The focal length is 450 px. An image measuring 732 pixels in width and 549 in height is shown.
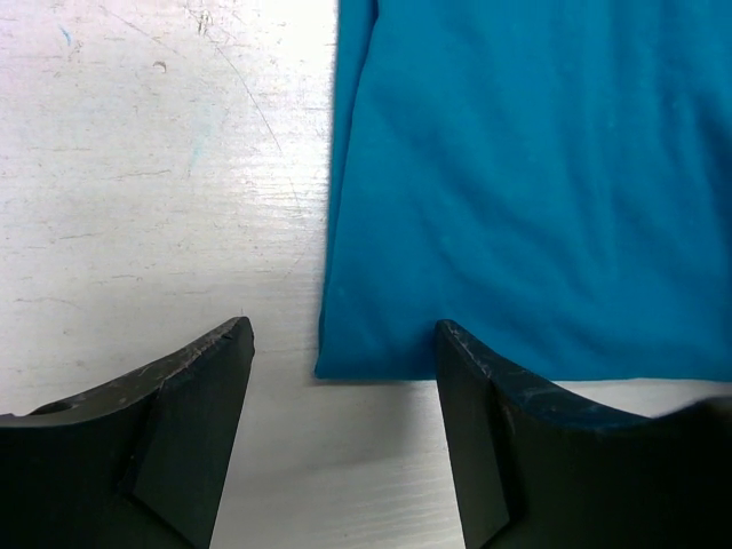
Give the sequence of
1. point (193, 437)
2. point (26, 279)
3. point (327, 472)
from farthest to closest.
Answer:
point (327, 472)
point (26, 279)
point (193, 437)

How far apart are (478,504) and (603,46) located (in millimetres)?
165

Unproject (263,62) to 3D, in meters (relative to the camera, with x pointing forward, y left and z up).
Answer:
(0.149, 0.031, 0.072)

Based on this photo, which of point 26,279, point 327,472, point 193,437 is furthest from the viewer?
point 327,472

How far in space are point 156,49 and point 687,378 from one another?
23.1 cm

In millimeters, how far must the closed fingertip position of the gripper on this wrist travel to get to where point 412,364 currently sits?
30

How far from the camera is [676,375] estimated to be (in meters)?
0.18

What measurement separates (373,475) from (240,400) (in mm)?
59

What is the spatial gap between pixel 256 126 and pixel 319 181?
0.090 ft

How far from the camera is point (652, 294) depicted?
172 mm

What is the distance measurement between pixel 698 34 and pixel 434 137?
10.5cm

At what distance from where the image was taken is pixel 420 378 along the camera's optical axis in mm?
161

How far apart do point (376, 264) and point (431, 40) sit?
8.0cm

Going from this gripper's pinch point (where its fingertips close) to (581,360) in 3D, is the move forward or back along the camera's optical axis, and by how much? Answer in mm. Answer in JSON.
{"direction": "forward", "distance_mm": 21}

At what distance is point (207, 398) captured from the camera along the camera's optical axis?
10.9 centimetres

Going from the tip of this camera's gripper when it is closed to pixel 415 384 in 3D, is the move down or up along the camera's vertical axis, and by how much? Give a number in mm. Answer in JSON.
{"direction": "down", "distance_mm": 22}

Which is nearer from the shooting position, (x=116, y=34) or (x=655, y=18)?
(x=116, y=34)

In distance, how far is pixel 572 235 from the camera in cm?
16.5

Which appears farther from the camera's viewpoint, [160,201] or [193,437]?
[160,201]

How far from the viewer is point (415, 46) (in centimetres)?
15.3

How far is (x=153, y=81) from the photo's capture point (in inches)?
5.62

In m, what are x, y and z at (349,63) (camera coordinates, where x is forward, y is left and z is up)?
(0.151, 0.003, 0.073)

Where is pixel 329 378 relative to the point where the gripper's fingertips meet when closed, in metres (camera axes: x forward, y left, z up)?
(0.006, 0.004, -0.017)

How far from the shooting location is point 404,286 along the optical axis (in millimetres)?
159

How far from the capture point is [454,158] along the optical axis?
15.7cm

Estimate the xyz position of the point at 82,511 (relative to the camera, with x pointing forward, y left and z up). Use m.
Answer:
(0.065, 0.040, -0.034)

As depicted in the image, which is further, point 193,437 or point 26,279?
point 26,279
